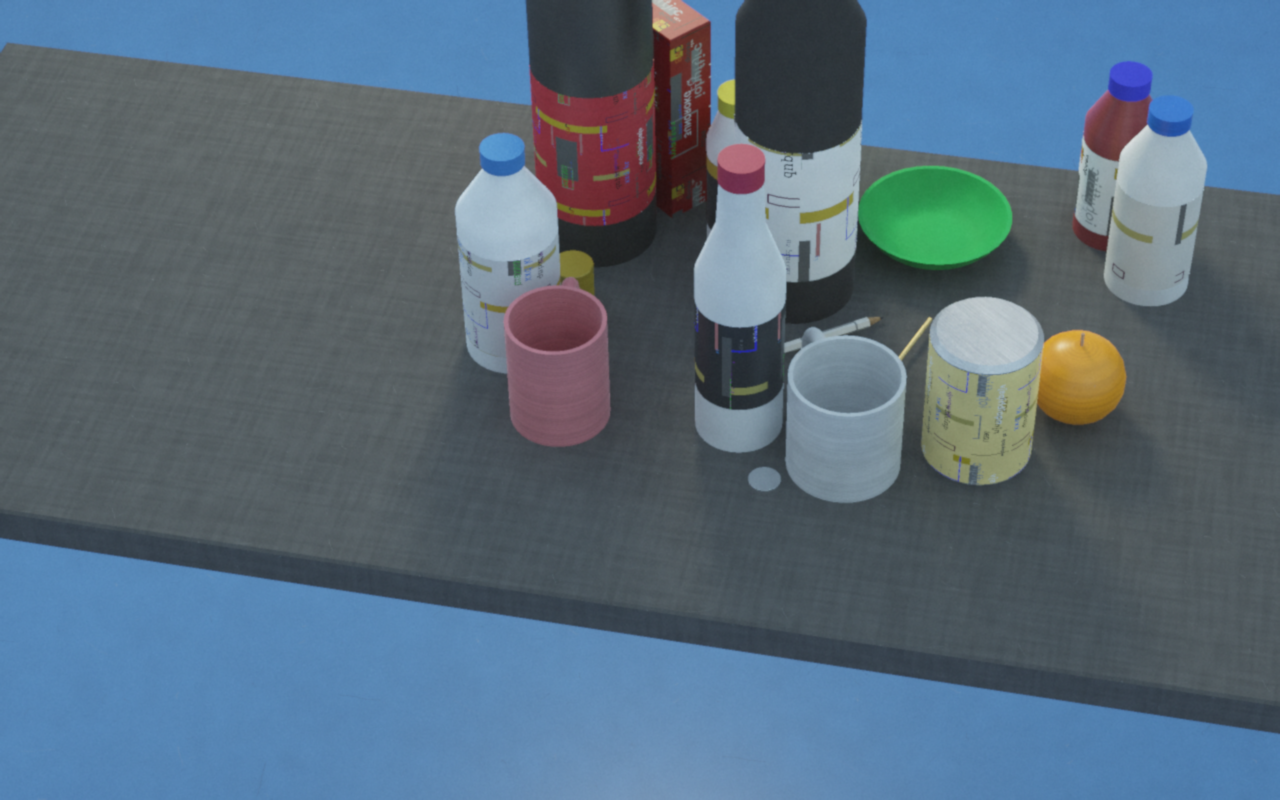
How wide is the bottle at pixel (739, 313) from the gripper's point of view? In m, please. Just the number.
0.06
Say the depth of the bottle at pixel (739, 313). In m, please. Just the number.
1.72
